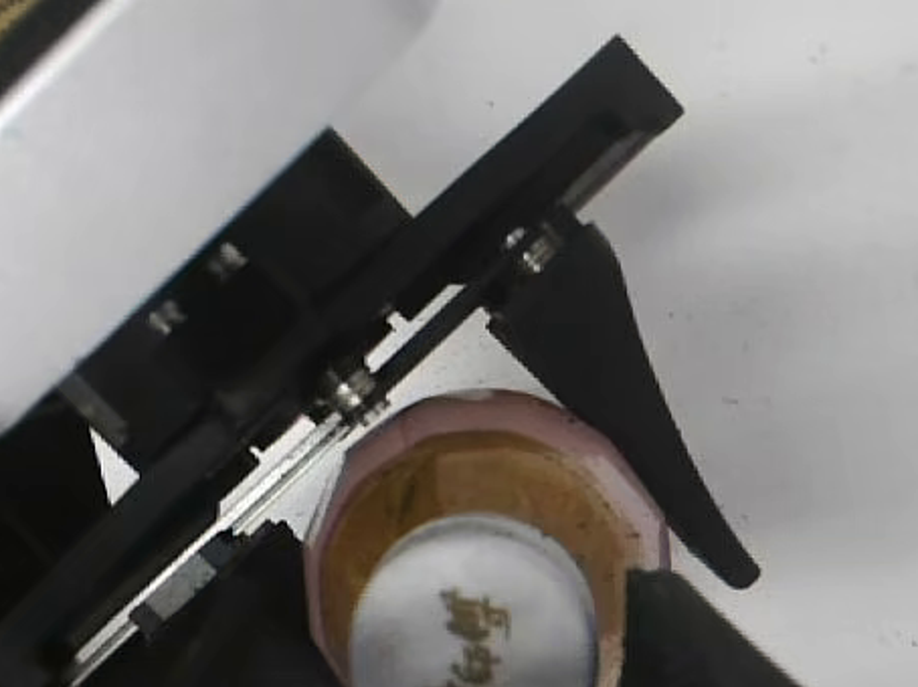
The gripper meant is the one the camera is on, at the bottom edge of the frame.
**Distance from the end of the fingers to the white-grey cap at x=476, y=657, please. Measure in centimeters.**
0.9 cm.

